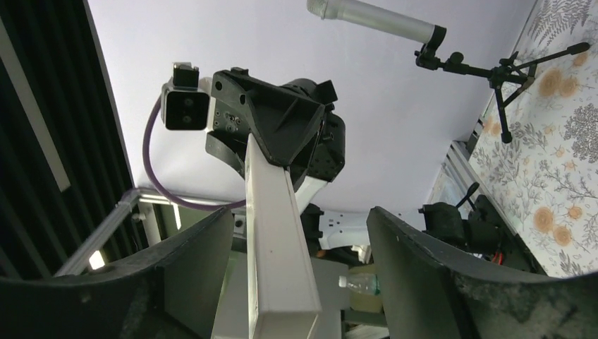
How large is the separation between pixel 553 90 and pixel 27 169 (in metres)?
2.473

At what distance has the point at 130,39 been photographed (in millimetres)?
722

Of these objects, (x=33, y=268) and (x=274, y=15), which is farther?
(x=33, y=268)

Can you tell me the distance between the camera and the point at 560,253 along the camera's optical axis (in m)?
0.434

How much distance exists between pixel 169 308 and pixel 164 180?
969 millimetres

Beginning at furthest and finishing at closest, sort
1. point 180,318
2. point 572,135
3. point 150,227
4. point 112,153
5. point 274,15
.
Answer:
point 150,227
point 112,153
point 274,15
point 572,135
point 180,318

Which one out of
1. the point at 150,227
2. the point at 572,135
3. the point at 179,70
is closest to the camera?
the point at 179,70

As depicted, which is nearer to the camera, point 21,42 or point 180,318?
point 180,318

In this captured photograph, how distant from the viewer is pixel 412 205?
94.0 cm

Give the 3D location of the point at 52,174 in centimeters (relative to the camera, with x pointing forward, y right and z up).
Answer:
(199.7, -165.2, -0.8)

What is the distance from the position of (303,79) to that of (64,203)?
2.434 meters

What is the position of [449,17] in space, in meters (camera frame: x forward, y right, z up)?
(0.643, 0.315, 0.331)

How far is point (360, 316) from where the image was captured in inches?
93.75

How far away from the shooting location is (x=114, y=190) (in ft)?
8.806

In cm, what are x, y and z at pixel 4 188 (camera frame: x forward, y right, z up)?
(168.5, -166.0, -8.9)

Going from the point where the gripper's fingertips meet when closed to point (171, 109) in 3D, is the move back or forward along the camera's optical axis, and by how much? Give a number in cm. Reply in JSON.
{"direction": "forward", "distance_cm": 14.2}

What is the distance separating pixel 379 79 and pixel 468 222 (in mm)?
379

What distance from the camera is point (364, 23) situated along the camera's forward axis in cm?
50.8

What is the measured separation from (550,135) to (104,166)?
287.9 centimetres

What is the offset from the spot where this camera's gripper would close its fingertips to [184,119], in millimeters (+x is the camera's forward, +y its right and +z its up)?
(154, -116, 71)

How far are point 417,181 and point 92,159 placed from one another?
2.440m

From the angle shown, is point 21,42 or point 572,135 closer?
point 572,135

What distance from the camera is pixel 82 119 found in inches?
83.79

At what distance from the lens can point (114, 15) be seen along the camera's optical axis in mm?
693

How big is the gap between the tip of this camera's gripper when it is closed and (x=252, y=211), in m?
0.028

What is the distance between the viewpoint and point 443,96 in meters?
0.740

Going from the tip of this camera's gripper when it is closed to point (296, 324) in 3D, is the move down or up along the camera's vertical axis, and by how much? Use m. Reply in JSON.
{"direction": "down", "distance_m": 0.039}
